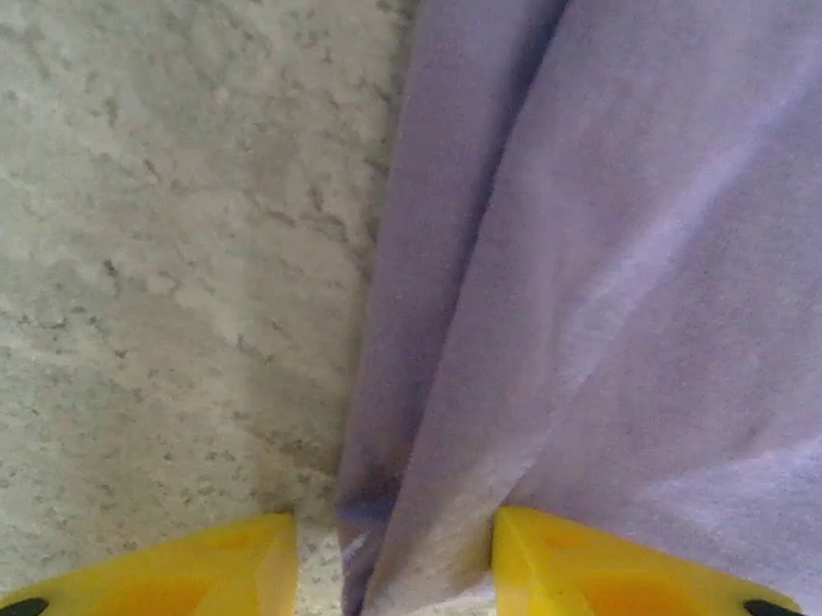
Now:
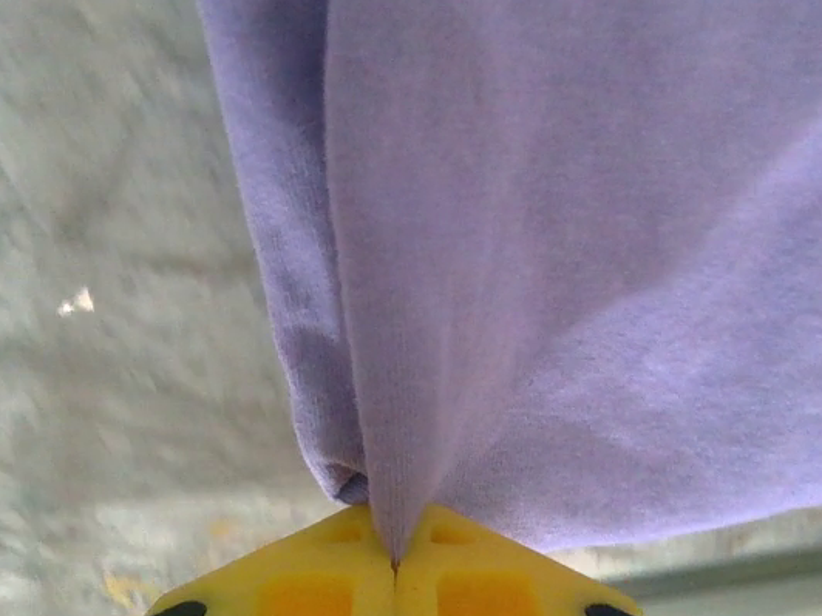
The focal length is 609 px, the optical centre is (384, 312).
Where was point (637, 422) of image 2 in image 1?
out of view
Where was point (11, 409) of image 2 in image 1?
out of view
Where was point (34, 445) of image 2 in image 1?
out of view
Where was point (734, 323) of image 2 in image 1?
out of view
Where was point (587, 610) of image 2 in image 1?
on the gripper
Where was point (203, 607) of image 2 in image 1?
on the gripper
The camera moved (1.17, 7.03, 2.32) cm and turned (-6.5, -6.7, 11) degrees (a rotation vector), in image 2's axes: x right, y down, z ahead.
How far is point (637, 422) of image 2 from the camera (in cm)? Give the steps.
Same point in image 1: out of view, so can't triangulate
Depth: about 11.2 cm
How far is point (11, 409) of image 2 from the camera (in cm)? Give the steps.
Same point in image 1: out of view, so can't triangulate
Depth: about 9.0 cm
